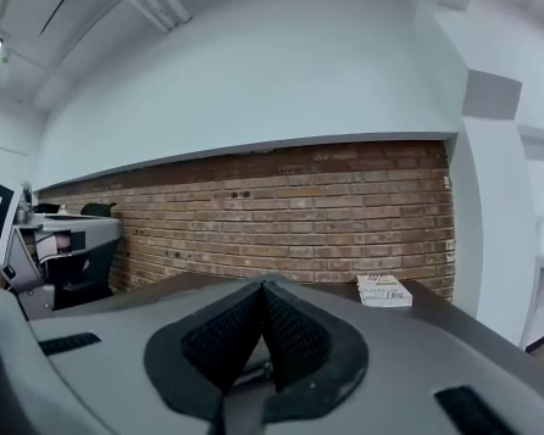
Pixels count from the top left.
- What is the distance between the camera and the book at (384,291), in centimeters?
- 59.9 centimeters
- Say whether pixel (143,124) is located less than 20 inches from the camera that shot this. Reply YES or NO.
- NO
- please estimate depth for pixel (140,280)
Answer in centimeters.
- 112.1 centimeters
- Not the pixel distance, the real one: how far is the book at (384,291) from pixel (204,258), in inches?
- 34.6 inches
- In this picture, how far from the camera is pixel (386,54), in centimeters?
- 65.2 centimeters
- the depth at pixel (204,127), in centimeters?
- 87.3 centimeters
